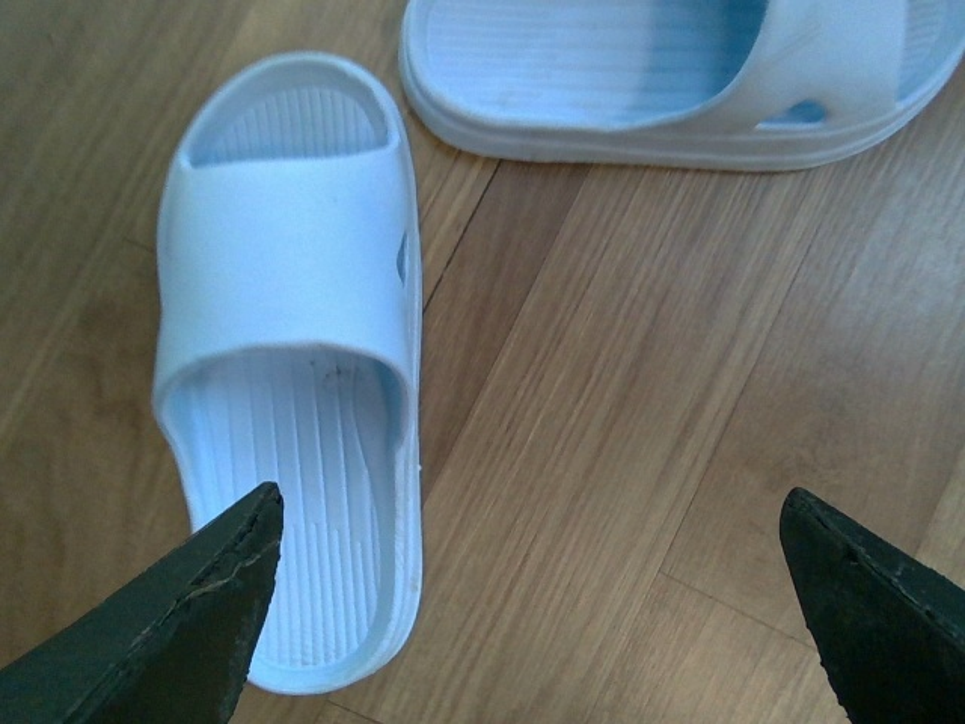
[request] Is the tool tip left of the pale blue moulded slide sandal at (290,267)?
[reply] no
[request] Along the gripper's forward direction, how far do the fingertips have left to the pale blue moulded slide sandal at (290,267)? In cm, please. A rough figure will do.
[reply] roughly 11 cm
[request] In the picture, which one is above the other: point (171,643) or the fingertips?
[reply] the fingertips
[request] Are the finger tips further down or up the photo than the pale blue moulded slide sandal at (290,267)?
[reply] down
